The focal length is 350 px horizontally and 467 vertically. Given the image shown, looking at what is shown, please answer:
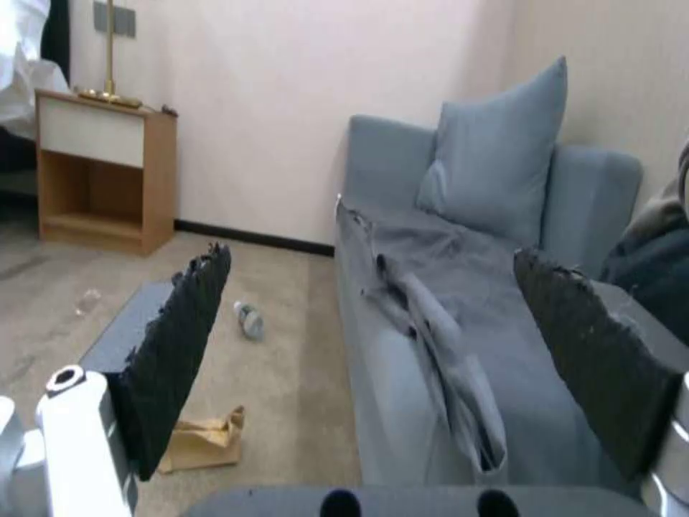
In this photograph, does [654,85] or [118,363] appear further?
[654,85]

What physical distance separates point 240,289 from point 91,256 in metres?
0.588

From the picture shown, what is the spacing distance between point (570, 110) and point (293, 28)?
4.067ft

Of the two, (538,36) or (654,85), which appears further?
(538,36)

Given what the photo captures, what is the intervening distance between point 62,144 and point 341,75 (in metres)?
1.203

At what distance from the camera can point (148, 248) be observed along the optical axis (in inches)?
57.71

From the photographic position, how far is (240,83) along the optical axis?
5.619ft

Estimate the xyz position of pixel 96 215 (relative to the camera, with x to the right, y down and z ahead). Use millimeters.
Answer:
(-1096, -150, 1522)

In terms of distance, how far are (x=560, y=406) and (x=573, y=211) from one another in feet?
2.715

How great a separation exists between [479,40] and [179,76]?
1503 mm

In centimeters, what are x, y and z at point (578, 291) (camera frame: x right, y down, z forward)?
(6.3, 0.6, 9.3)

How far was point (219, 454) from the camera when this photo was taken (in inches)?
26.28

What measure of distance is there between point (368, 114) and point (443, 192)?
1.835 feet

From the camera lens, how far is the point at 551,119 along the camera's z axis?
3.777 ft

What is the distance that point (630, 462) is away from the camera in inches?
3.08

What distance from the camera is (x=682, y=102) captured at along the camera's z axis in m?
0.889

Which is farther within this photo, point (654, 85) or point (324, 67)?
point (324, 67)

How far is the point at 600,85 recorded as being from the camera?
115.3 centimetres

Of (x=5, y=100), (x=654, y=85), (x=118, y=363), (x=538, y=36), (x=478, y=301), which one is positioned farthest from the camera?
(x=538, y=36)

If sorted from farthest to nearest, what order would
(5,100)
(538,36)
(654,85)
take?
(538,36), (5,100), (654,85)

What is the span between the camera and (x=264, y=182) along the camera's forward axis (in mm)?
1810

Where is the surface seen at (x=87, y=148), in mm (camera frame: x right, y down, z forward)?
(-992, -324, 1327)

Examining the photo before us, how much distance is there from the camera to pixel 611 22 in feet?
3.702
